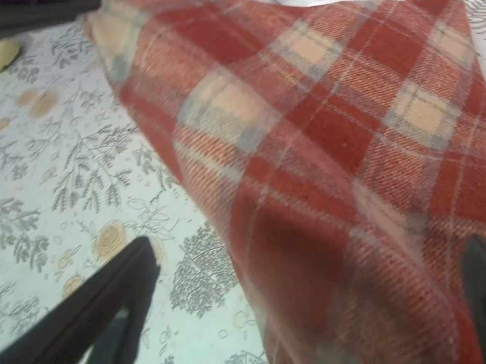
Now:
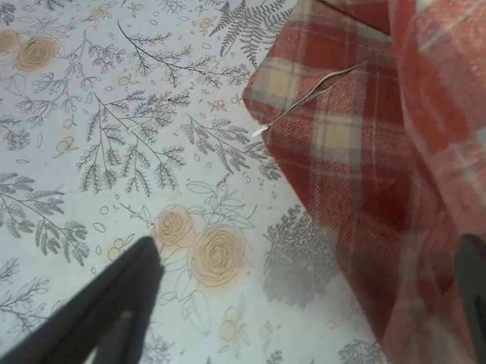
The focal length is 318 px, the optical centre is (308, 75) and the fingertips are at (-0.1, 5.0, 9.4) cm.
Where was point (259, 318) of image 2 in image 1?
[161, 324]
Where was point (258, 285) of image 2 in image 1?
[166, 292]
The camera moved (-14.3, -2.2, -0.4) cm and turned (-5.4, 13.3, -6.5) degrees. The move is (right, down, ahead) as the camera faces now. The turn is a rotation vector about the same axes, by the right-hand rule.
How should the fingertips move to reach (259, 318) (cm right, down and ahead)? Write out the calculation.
Same point in image 1: (161, 324)
Lens distortion: small
Without the rotation = (161, 324) rotated by (5.4, -13.3, 6.5) degrees = (44, 289)
Disparity in x = 44 - 259 = -215 px
Pixels from centre = 44 - 308 = -264 px
Depth = (focal length * move right - pixels from centre * move ahead) / disparity = (318 * (-14.3) - (-264) * (-0.4)) / (-215) = (-4547.4 - 105.6) / (-215) = -4653 / (-215) = 21.6 cm
Right of the camera ≈ -3.4 cm
Down from the camera ≈ 15.5 cm
From the fingertips = (right, down, depth) - fingertips = (-3.4, 15.5, 21.6) - (-0.1, 5.0, 9.4) = (-3.3, 10.5, 12.2) cm
Between the fingers? no
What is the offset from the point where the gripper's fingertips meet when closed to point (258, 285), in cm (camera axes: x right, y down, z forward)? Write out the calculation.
Same point in image 1: (166, 292)
Lens distortion: small
Without the rotation = (166, 292) rotated by (5.4, -13.3, 6.5) degrees = (52, 256)
Disparity in x = 52 - 258 = -206 px
Pixels from centre = 52 - 308 = -256 px
Depth = (focal length * move right - pixels from centre * move ahead) / disparity = (318 * (-14.3) - (-256) * (-0.4)) / (-206) = (-4547.4 - 102.4) / (-206) = -4649.8 / (-206) = 22.6 cm
Right of the camera ≈ -3.6 cm
Down from the camera ≈ 14.1 cm
From the fingertips = (right, down, depth) - fingertips = (-3.6, 14.1, 22.6) - (-0.1, 5.0, 9.4) = (-3.5, 9.1, 13.2) cm
Between the fingers? no
